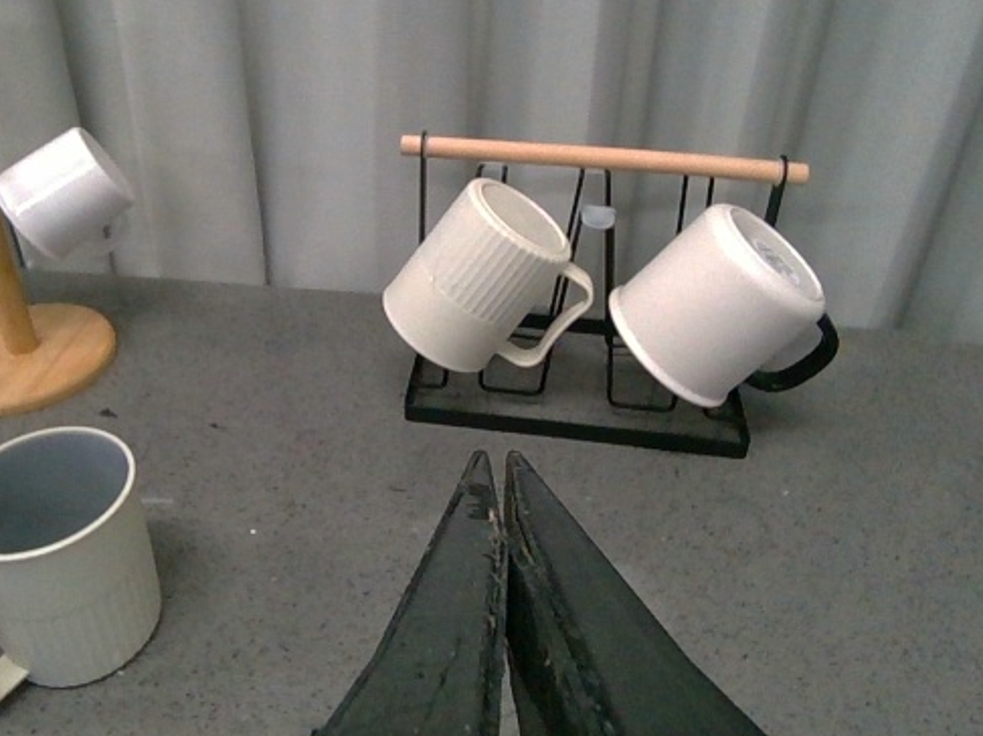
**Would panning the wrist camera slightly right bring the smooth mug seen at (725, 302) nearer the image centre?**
Yes

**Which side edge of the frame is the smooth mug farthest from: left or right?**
Left

